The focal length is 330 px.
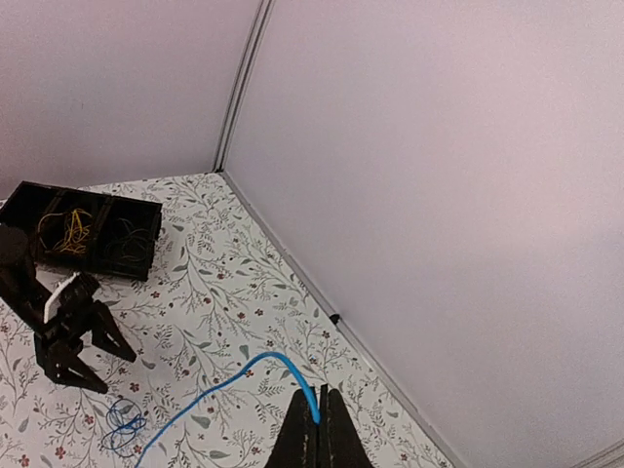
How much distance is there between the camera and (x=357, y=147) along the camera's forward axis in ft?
2.07

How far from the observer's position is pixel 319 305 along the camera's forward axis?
29.11 inches

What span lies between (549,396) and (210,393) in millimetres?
558

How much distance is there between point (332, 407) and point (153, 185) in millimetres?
893

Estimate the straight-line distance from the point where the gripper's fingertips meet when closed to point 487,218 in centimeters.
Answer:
45.8

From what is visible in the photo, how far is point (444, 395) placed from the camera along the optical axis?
55.2 cm

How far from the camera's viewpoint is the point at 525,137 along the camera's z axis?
0.40 metres

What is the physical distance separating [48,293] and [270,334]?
410mm

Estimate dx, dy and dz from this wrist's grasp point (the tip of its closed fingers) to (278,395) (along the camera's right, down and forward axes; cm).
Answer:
(-6.2, 23.3, 43.7)

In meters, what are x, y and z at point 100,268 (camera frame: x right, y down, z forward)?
(-0.410, 0.072, 0.551)

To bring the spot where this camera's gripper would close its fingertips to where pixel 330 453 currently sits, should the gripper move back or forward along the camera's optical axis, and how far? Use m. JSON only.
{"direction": "back", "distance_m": 0.032}

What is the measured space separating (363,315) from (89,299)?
528mm

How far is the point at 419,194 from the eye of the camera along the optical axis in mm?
544

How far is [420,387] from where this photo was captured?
0.59m

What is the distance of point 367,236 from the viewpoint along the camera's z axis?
64.5 cm

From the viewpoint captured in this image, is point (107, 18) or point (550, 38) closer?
point (550, 38)

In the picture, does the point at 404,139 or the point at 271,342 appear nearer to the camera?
the point at 404,139

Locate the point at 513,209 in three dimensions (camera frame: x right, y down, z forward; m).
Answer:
(0.293, -0.033, 0.427)

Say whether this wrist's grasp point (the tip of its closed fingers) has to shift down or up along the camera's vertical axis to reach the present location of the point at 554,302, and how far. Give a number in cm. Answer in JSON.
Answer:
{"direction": "down", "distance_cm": 5.2}

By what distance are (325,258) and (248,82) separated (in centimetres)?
54.5

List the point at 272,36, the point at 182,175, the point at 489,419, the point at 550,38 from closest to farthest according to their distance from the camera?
the point at 550,38
the point at 489,419
the point at 272,36
the point at 182,175

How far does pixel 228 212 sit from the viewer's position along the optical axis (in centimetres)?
86.9

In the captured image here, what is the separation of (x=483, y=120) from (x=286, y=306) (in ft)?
1.71

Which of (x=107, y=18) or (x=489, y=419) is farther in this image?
(x=107, y=18)

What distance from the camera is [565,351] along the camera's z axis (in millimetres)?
378

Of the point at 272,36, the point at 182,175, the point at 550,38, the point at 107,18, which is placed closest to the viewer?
the point at 550,38

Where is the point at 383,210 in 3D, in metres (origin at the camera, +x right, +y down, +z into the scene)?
(0.130, -0.040, 0.607)
